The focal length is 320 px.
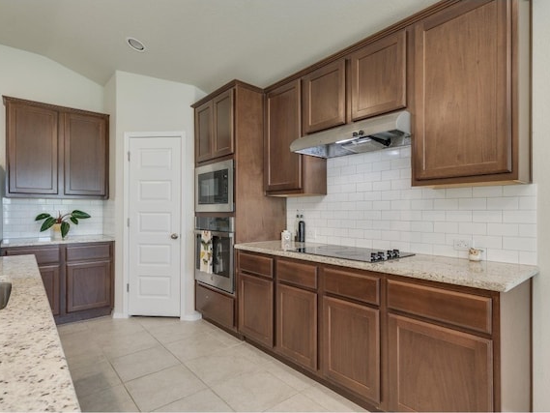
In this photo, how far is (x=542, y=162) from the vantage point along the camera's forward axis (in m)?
1.75

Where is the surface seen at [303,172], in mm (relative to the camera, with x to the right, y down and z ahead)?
(256, -300, 2814)

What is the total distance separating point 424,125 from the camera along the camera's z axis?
77.4 inches

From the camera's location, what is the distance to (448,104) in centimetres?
186

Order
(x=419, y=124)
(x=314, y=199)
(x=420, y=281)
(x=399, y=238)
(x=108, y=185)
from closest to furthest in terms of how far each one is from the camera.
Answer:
(x=420, y=281) → (x=419, y=124) → (x=399, y=238) → (x=314, y=199) → (x=108, y=185)

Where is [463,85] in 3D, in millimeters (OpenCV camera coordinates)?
(1065, -683, 1801)

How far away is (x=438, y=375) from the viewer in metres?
1.61

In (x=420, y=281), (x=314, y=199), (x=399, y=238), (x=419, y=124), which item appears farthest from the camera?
(x=314, y=199)

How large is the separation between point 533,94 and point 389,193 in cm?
105

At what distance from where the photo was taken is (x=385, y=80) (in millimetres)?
2162

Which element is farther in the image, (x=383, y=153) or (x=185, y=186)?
(x=185, y=186)

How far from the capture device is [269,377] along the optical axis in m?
2.35

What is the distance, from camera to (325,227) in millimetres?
2995

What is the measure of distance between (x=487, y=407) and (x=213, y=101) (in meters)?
3.21

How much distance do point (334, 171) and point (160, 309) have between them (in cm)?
249

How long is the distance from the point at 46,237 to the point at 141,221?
4.09 feet

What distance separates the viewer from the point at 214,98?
3335 mm

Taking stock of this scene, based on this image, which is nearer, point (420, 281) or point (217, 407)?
point (420, 281)

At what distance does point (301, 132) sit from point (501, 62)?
4.82 feet

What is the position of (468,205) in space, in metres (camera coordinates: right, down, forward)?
(1.26, -0.01, 2.08)

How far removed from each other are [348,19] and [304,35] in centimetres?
40

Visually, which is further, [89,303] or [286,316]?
[89,303]

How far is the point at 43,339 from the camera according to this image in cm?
79
